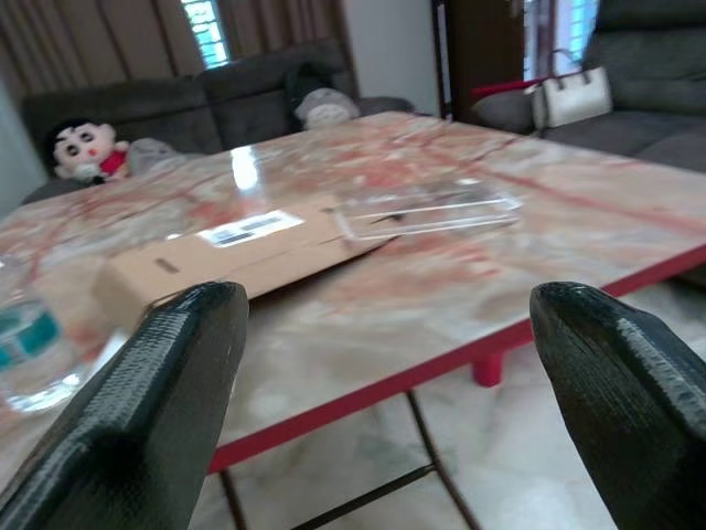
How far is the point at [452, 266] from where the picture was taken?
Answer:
401 mm.
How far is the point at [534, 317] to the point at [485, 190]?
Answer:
467 mm.
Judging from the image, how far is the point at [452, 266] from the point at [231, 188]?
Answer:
494 mm.
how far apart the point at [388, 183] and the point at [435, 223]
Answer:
171 mm.
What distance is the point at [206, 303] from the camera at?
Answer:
80 mm.
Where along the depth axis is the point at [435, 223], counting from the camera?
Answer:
482 mm.
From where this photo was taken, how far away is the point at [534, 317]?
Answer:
101 mm.
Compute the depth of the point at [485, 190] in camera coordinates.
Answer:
542 mm.
